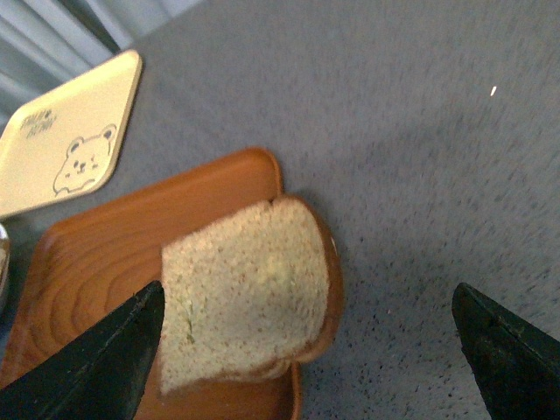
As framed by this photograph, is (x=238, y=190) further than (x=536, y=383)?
Yes

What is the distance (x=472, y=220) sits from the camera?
0.210m

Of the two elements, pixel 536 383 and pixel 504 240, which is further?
pixel 504 240

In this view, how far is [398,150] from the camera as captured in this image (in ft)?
0.824

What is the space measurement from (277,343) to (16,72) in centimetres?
65.1

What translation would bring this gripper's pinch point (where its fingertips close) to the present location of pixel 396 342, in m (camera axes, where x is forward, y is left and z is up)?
(0.102, -0.060, -0.052)

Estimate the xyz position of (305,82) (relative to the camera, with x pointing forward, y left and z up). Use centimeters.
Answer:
(32.4, -2.4, 12.3)

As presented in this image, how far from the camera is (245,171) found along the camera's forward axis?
1.014 ft

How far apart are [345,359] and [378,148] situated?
0.150 metres

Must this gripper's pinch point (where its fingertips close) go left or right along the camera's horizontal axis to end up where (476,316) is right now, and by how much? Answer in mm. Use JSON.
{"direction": "right", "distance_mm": 43}

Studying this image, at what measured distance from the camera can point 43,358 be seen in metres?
0.329

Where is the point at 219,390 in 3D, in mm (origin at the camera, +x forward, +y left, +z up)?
(232, 41, -118)

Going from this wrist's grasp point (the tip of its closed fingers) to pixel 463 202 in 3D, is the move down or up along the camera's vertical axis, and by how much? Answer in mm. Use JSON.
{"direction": "up", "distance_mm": 30}

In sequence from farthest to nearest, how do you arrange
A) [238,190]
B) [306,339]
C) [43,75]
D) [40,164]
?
[43,75] → [40,164] → [238,190] → [306,339]

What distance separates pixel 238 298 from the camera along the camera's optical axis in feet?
0.728

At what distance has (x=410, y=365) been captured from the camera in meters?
0.194

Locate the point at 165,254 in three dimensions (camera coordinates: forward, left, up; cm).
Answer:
(28.1, 9.2, -3.2)

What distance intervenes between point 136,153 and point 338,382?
0.330m

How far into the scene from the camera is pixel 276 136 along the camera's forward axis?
311 millimetres

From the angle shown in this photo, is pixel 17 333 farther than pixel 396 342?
Yes

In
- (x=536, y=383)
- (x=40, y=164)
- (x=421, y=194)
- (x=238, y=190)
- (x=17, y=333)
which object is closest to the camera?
(x=536, y=383)

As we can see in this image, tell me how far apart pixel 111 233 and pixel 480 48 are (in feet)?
1.207

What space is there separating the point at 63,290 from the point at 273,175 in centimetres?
25.4

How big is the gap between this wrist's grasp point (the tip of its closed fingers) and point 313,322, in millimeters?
94

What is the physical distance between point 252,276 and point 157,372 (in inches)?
4.54

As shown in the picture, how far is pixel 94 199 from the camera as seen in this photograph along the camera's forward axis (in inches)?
15.81

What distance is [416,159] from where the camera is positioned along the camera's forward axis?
0.796 ft
